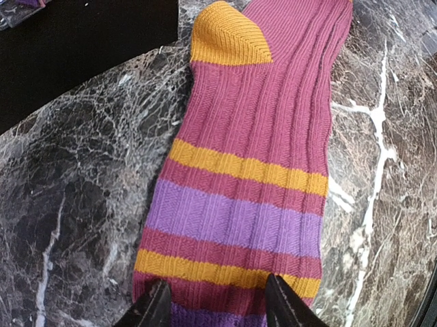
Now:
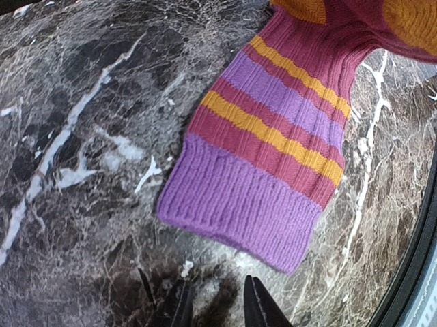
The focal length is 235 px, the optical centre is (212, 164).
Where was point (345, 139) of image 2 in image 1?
[330, 247]
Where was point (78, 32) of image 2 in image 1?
[8, 207]
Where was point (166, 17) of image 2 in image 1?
[79, 163]
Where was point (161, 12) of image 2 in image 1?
[73, 156]
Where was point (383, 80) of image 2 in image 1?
[384, 117]
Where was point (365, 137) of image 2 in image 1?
[361, 226]
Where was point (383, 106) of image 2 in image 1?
[386, 161]
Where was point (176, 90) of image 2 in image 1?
[114, 268]
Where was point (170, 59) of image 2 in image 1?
[97, 229]
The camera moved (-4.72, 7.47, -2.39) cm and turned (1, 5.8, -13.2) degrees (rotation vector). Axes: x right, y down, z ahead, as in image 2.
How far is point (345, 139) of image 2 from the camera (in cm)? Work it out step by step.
In image 1: (330, 247)
Lens distortion: too large to triangulate
Depth: about 13.7 cm
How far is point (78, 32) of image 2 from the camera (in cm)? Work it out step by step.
In image 1: (8, 207)
Lens distortion: too large to triangulate
Depth: about 10.6 cm
